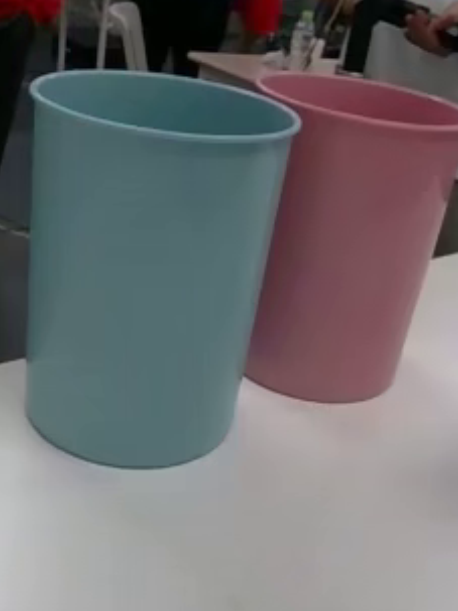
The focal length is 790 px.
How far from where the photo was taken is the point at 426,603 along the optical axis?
0.42 m

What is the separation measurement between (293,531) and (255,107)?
0.838 ft

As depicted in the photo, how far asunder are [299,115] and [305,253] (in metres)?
0.09

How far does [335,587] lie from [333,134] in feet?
0.87

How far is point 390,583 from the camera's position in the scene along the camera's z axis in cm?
43.0

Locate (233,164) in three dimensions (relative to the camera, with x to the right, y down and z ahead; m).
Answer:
(0.002, -0.070, 0.394)

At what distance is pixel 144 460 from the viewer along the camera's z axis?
473 mm

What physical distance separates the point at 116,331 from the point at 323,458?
17.6 cm

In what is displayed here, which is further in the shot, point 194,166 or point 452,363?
point 452,363

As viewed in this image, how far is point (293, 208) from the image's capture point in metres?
0.53

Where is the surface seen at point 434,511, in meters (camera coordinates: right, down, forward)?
(0.126, 0.126, 0.493)

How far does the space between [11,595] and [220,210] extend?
21.3 cm

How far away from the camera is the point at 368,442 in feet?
1.79

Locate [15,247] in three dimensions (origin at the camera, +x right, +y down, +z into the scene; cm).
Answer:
(-70.1, -19.3, 257.0)

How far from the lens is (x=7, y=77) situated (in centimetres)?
209.5

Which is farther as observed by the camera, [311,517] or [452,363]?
[452,363]

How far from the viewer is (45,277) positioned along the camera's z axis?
1.440 feet

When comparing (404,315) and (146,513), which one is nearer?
(146,513)

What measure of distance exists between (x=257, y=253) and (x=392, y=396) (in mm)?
219

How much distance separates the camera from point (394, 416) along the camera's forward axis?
0.59 m

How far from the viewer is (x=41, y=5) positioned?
6.603 feet
